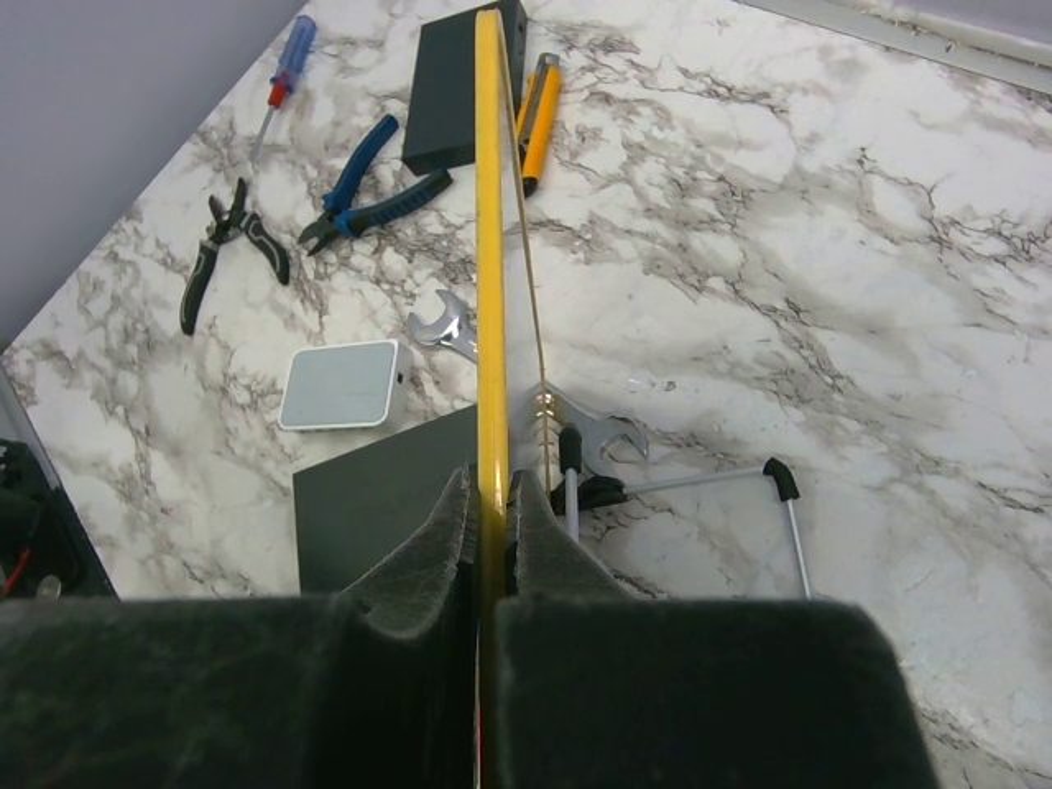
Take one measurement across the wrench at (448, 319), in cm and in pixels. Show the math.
Physical size ≈ 4.2 cm
Edge pixels: (440, 346), (456, 296)
Size in pixels = sqrt((456 - 440)^2 + (346 - 296)^2) = 52 px
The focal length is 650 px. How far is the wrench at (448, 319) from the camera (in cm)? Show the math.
Depth = focal length * physical size / size in pixels = 650 * 4.2 / 52 = 52.5 cm
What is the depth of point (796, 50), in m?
0.48
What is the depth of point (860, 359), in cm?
38.5
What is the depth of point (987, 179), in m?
0.39
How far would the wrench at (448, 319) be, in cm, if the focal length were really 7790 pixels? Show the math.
Depth = focal length * physical size / size in pixels = 7790 * 4.2 / 52 = 629.2 cm
